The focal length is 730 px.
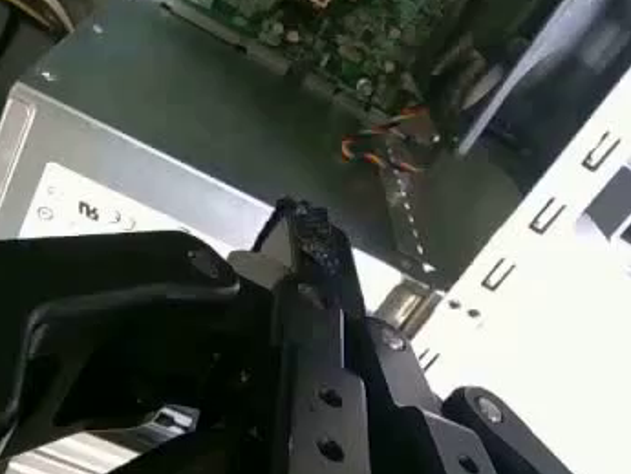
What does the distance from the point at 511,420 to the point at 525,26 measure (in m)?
0.14

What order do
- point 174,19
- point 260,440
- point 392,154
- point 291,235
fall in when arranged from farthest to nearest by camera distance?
point 174,19 > point 392,154 > point 291,235 > point 260,440

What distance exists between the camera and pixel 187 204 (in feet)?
0.71

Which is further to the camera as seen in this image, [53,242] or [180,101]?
[180,101]

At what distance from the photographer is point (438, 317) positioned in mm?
222

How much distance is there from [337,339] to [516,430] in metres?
0.03

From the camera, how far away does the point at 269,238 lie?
0.15m

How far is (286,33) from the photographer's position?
1.097 ft

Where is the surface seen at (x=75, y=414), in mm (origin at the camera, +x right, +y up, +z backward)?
(-33, -24, -96)

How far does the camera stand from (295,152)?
270mm

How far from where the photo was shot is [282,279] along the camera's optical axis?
12.5cm

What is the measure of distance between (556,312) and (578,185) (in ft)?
0.81

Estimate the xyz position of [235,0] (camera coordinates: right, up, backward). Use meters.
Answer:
(-0.036, 0.105, -0.328)

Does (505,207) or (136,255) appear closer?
(136,255)

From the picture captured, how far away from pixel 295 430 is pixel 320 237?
2.82 inches

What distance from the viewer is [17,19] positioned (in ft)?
1.10

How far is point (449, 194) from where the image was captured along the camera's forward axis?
261 mm

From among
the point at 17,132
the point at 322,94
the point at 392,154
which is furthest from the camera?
the point at 322,94

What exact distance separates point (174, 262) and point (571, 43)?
143 millimetres

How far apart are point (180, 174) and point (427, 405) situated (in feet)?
0.42

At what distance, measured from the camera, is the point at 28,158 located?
209 mm

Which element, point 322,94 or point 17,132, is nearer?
point 17,132

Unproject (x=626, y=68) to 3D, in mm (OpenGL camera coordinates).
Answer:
(79, 43, -189)
